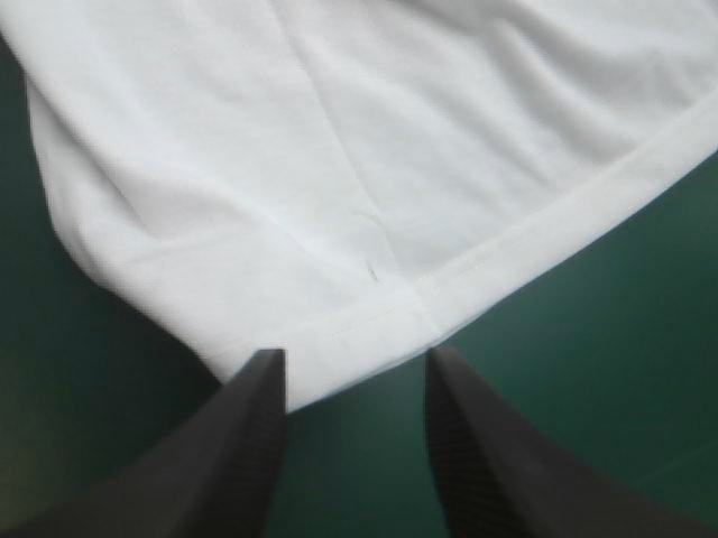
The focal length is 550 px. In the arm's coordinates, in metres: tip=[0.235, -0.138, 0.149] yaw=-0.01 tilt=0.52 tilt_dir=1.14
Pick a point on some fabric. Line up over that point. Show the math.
Fabric: pixel (322, 179)
Spot straight below the gripper: (309, 355)
Gap right in the image ≈ 0.005 m
Gap up in the image ≈ 0.063 m
Image right, in the arm's axes = (cos(yaw), sin(yaw)) = (cos(-0.01), sin(-0.01)) = (1.000, -0.010)
Image up, in the arm's axes = (-sin(yaw), cos(yaw)) = (0.010, 1.000)
Move = gap right * image right + gap up * image up = 0.005 * (1.000, -0.010) + 0.063 * (0.010, 1.000) = (0.006, 0.063) m
New position = tip + move = (0.235, -0.138) + (0.006, 0.063) = (0.241, -0.075) m
Length of the move = sqrt(0.006^2 + 0.063^2) = 0.063 m
Lined up before the move (within 0.02 m)? 0.063 >= 0.02, so no
